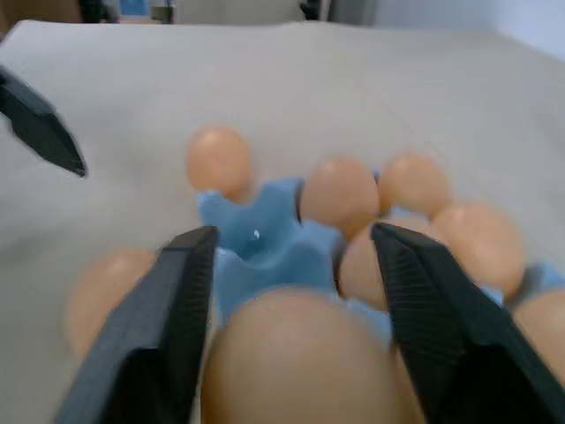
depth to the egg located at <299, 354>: 0.070 meters
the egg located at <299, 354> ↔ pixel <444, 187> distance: 0.157 meters
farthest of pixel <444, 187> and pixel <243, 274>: Pixel <444, 187>
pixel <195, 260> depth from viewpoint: 0.074 meters
